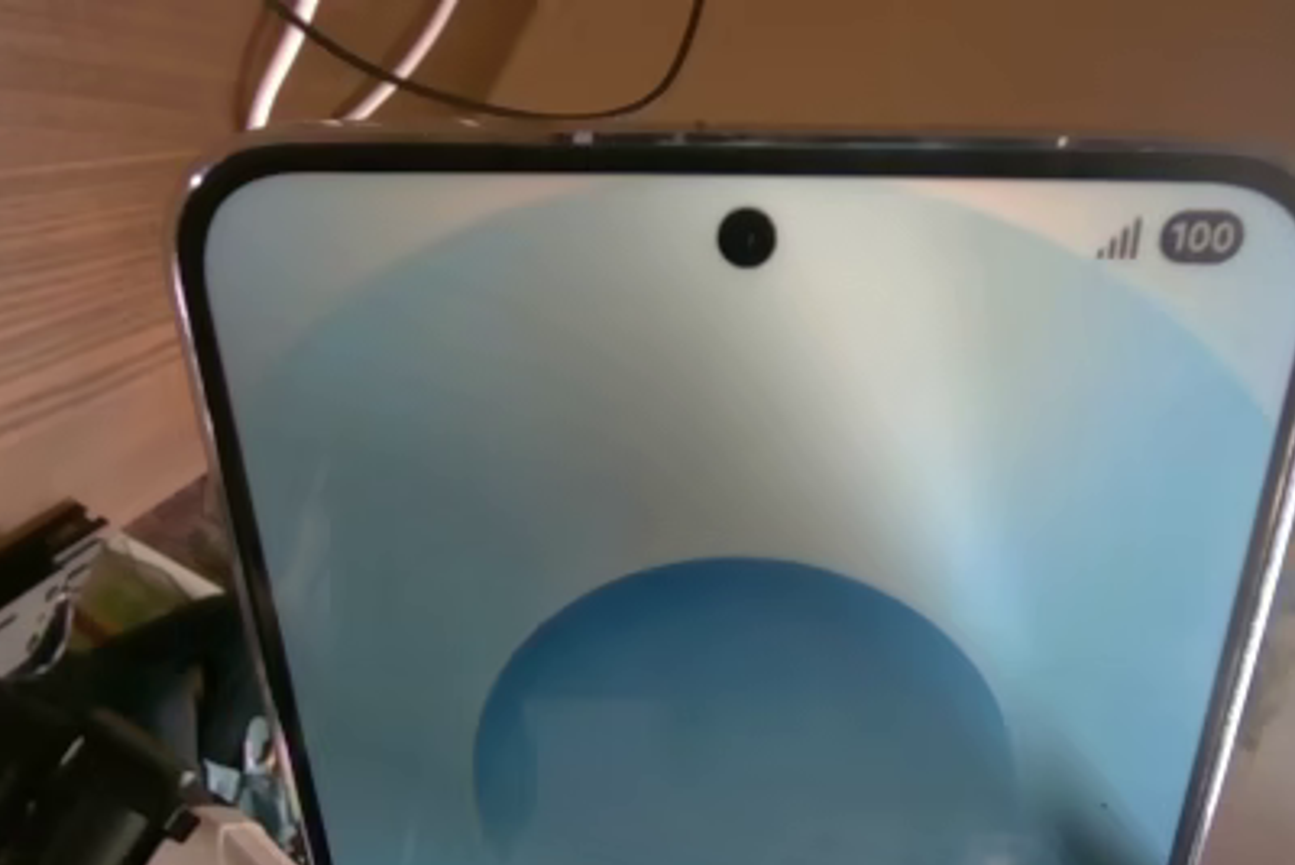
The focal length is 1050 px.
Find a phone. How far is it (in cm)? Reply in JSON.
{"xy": [762, 448], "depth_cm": 6.8}
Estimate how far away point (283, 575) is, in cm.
7.2
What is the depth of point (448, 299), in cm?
6.5
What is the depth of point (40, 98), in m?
0.35
